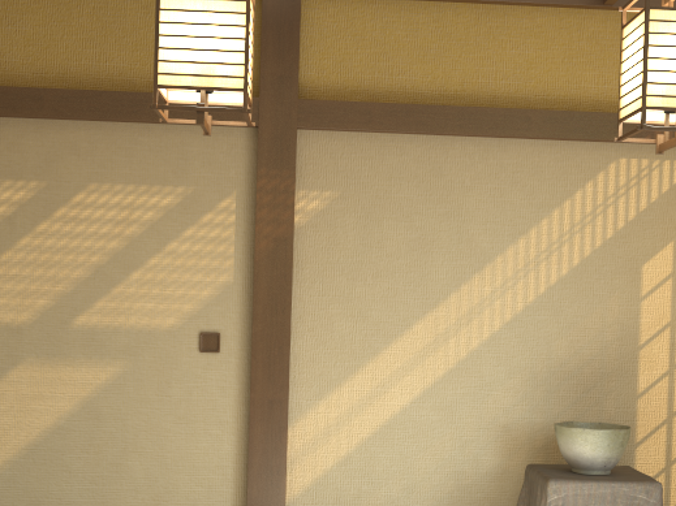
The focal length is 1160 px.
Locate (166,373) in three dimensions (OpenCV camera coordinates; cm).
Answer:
(-86, 60, 576)

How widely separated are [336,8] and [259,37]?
16.2 inches

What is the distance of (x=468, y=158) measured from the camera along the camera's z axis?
19.2 feet

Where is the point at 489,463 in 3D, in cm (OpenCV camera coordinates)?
(77, 107, 579)

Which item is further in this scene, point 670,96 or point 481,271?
point 481,271

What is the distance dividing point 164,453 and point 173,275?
2.92 feet

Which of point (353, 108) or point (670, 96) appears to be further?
point (353, 108)

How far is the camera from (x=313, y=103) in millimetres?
5764

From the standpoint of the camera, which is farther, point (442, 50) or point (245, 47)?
point (442, 50)

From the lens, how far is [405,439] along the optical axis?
5.78m

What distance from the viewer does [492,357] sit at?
581cm

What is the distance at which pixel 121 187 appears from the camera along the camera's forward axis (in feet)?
19.0

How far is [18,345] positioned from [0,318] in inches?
6.4

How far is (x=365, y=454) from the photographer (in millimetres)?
5772

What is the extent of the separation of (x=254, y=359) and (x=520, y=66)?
199 cm

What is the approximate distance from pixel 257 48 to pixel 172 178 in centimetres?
77

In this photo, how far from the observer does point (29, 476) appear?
5.73 meters

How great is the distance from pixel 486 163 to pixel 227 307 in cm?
149

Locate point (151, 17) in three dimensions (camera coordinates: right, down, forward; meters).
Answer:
(-0.92, -1.16, 5.83)

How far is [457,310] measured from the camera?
581 cm

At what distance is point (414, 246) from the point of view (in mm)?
5823
